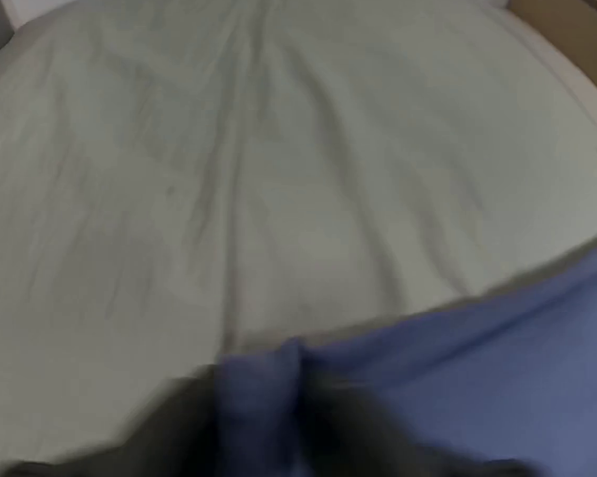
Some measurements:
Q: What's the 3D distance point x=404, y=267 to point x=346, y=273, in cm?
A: roughly 2.9 centimeters
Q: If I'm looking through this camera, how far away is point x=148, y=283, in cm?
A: Roughly 12.0 centimeters from the viewpoint.
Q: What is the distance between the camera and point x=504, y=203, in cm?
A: It's about 16.5 centimeters away.
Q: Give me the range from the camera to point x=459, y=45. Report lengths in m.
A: Looks like 0.303 meters.
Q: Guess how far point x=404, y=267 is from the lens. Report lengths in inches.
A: I'd say 5.3 inches.
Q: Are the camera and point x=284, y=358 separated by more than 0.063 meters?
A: yes
